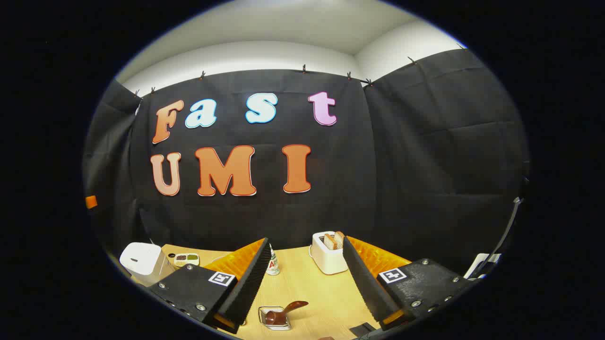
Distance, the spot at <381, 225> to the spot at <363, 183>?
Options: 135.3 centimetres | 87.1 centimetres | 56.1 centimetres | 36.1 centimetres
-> 36.1 centimetres
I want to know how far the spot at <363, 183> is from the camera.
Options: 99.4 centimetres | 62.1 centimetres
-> 99.4 centimetres
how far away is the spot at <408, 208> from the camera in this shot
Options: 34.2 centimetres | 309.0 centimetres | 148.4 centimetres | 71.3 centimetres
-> 71.3 centimetres
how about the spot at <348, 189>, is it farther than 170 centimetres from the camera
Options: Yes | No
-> No
